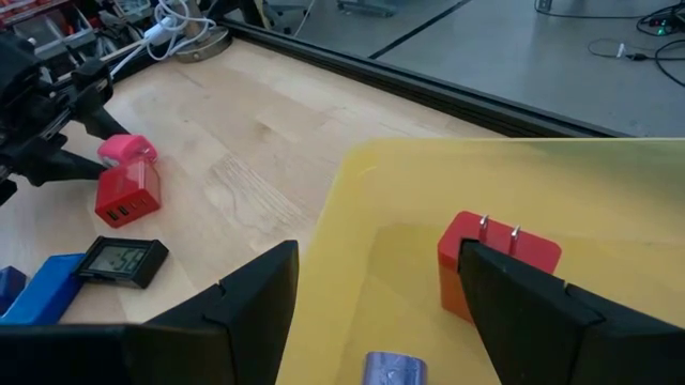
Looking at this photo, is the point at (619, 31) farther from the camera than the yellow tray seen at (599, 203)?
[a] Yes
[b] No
[a] Yes
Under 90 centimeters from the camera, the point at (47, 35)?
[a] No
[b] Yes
[a] No
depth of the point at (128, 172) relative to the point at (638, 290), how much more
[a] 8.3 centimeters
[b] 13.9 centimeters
[b] 13.9 centimeters
